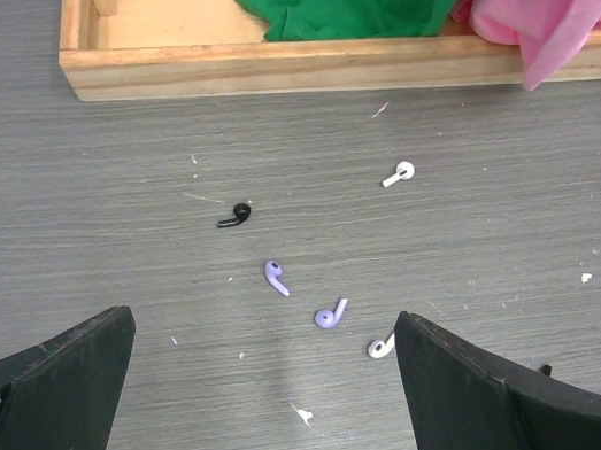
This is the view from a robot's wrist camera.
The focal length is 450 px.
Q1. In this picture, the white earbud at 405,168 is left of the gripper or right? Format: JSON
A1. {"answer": "right"}

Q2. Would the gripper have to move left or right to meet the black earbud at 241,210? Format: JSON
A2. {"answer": "left"}

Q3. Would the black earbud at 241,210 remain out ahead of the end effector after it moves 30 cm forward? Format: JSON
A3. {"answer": false}

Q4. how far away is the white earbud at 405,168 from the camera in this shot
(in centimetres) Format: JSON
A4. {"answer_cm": 41.0}

